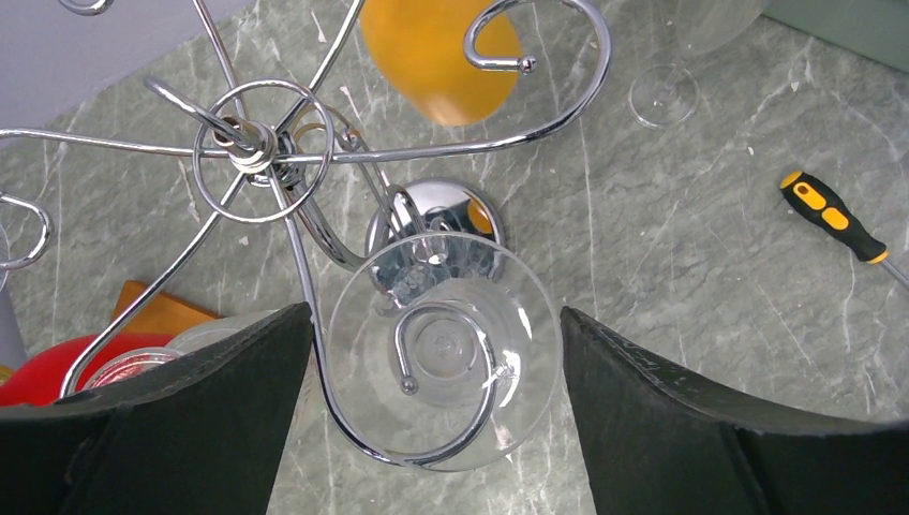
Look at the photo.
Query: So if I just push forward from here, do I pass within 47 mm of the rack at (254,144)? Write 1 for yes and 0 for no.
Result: 0
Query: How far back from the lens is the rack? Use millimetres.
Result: 161
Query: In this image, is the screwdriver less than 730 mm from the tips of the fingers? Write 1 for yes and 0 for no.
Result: 1
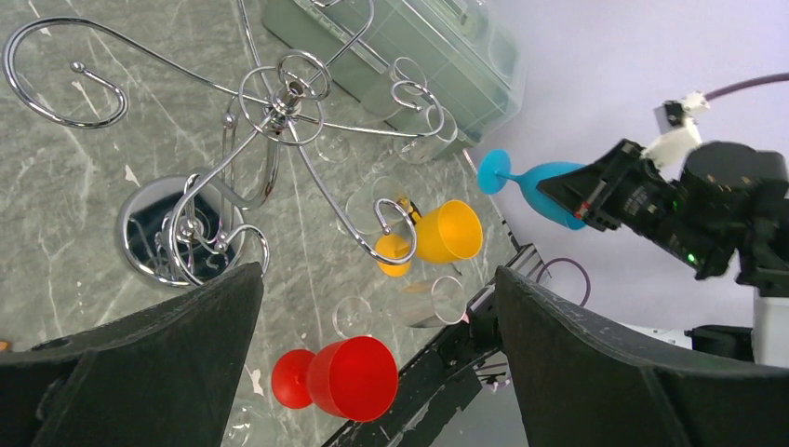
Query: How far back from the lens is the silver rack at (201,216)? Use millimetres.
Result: 498
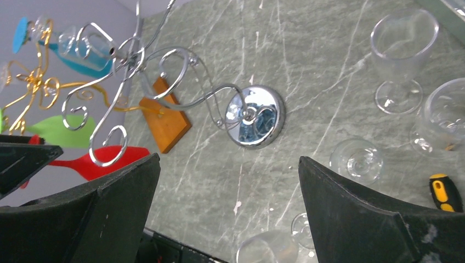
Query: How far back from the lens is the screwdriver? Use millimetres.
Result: 327
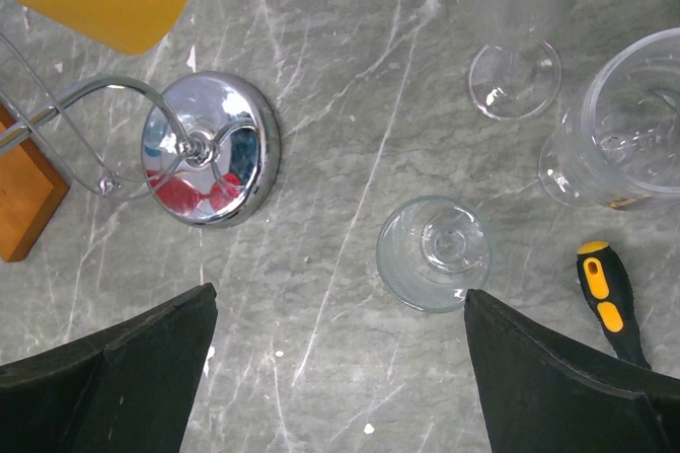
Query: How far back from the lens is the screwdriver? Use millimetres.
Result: 299
